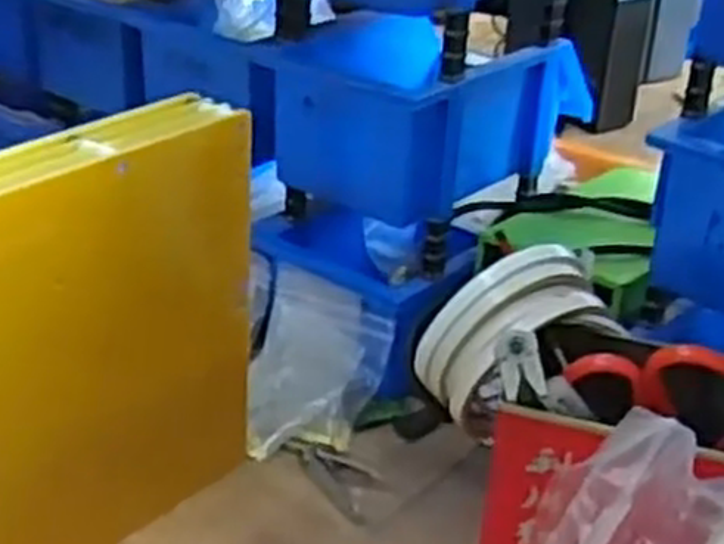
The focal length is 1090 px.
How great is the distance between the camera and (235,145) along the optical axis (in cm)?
49.0

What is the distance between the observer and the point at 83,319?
1.493ft

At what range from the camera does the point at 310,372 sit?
0.611 meters

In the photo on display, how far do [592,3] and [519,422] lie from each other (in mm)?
622

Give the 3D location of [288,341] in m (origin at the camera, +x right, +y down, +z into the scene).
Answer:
(-0.043, 0.040, 0.625)

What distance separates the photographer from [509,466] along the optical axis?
18.33 inches

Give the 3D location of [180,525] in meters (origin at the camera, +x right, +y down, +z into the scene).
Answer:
(-0.089, 0.124, 0.524)

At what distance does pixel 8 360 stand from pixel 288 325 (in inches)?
8.73

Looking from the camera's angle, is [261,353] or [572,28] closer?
[261,353]

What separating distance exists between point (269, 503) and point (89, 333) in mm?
139

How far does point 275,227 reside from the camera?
65.2 cm

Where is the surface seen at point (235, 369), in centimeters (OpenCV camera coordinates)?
(-6.4, 4.9, 54.3)

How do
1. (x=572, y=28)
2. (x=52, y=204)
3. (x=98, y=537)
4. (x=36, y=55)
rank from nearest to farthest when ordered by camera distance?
(x=52, y=204), (x=98, y=537), (x=36, y=55), (x=572, y=28)

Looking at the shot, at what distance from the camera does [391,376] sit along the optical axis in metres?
0.619

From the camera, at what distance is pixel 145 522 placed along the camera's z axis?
52.3 cm

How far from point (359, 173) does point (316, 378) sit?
0.384 ft

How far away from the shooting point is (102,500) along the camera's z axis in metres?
0.501

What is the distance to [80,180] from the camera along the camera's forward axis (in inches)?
16.71

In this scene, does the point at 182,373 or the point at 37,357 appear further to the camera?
the point at 182,373

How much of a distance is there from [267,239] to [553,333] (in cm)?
19.8

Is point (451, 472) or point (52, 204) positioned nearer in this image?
point (52, 204)

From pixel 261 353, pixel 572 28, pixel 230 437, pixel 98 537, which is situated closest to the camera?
pixel 98 537
